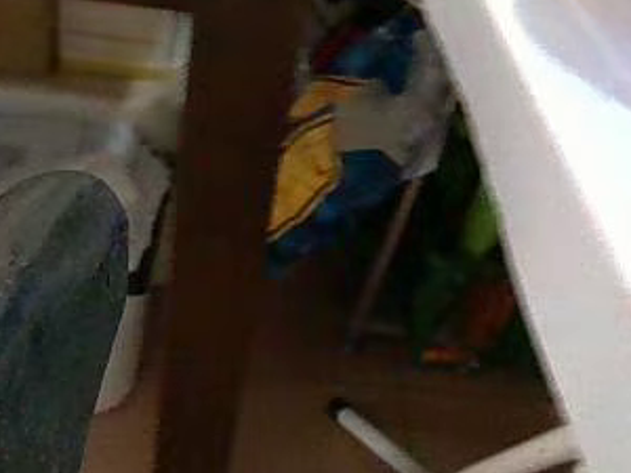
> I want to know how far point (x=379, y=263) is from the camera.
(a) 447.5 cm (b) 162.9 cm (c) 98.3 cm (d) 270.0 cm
(c) 98.3 cm
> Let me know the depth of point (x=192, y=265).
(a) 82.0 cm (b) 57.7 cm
(b) 57.7 cm
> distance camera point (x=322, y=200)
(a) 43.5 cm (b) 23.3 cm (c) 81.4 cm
(c) 81.4 cm
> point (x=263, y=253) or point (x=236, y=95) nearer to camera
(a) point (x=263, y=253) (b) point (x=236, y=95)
(b) point (x=236, y=95)
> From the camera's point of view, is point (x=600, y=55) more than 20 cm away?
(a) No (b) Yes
(b) Yes
